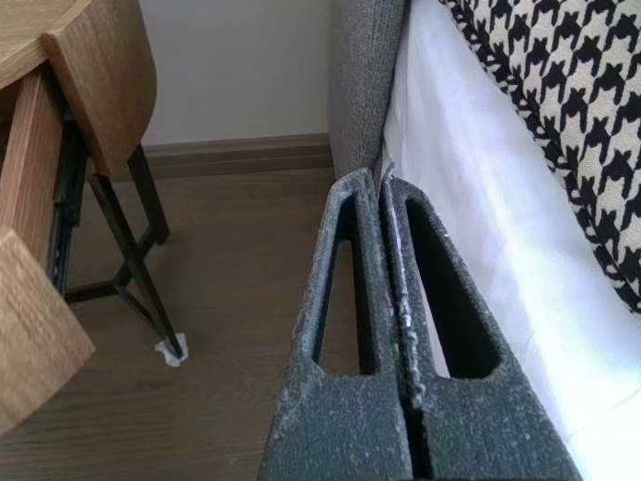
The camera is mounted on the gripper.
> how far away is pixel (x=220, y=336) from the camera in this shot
roughly 85.6 centimetres
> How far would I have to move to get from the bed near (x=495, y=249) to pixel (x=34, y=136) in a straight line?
roughly 30.0 centimetres
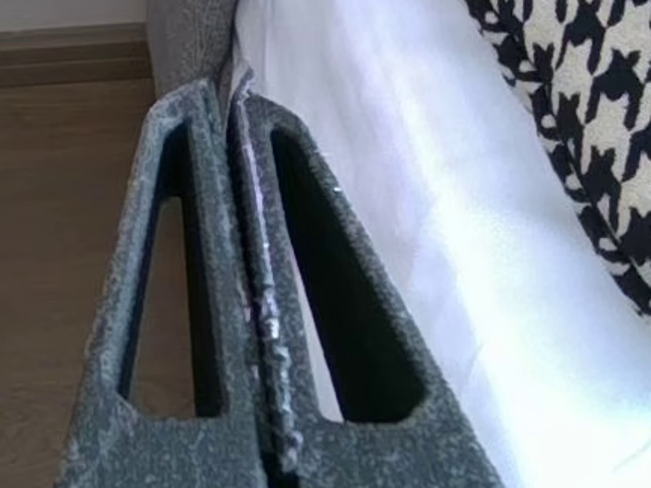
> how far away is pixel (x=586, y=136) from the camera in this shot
roughly 20.9 centimetres
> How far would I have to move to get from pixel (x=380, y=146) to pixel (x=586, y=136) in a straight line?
roughly 12.2 centimetres
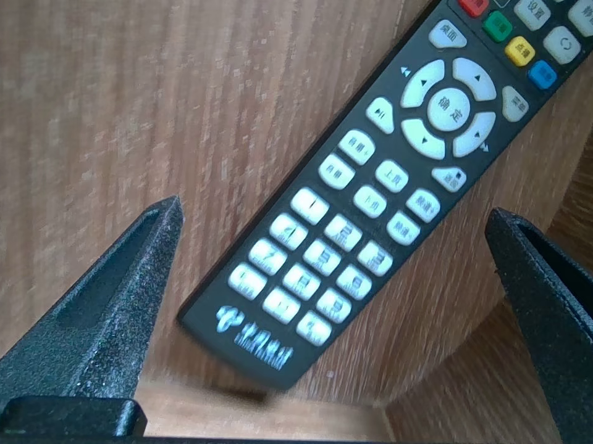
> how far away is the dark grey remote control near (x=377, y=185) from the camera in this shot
roughly 13.4 centimetres
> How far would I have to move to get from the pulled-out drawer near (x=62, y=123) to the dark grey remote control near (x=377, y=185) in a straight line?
roughly 10.7 centimetres
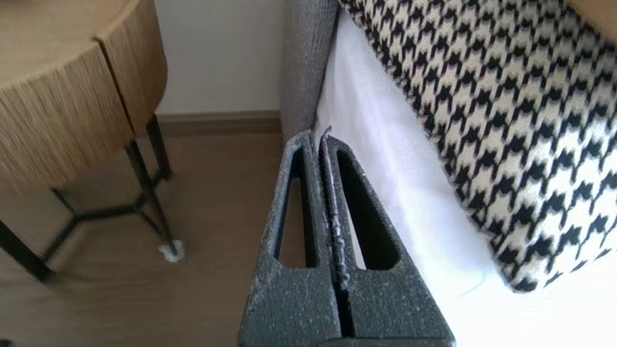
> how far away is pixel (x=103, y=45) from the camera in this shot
roughly 35.7 centimetres
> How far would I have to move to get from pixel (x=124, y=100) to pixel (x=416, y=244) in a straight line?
roughly 33.2 centimetres
